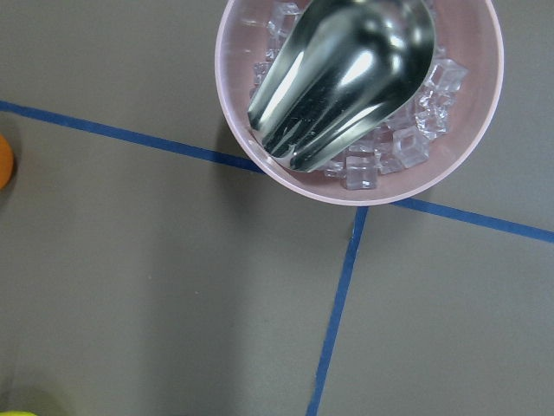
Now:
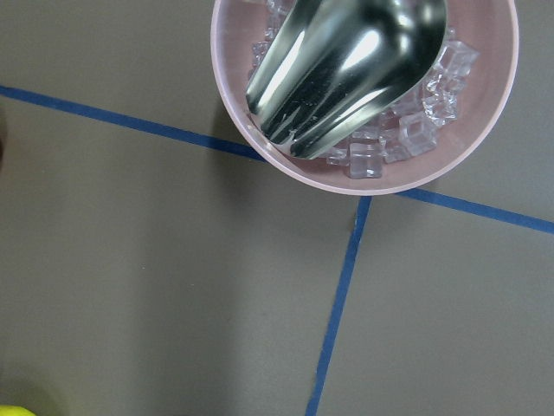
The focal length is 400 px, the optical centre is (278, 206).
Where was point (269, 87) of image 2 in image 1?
[270, 104]
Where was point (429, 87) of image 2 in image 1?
[422, 103]
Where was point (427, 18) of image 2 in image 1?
[417, 39]
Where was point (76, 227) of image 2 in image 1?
[85, 238]
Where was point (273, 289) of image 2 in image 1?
[275, 297]
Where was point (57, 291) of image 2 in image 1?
[67, 300]
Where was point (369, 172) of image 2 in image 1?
[364, 183]
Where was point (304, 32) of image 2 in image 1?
[303, 52]
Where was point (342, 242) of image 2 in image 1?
[341, 250]
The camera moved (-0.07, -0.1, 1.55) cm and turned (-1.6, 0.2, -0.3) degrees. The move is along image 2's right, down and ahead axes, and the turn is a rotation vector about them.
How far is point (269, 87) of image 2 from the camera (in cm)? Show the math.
Same point in image 1: (270, 104)
Lens distortion: small
Without the rotation = (270, 104) rotated by (1.6, -0.2, 0.3) degrees = (269, 92)
Shift in y = 92 - 87 = 5 px, too small to triangulate
Depth by eye ≈ 28.4 cm
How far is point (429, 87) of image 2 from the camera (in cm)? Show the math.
Same point in image 1: (422, 103)
Lens distortion: small
Without the rotation = (422, 103) rotated by (1.6, -0.2, 0.3) degrees = (422, 92)
Shift in x = 422 - 429 = -7 px, too small to triangulate
Depth by eye ≈ 30.5 cm
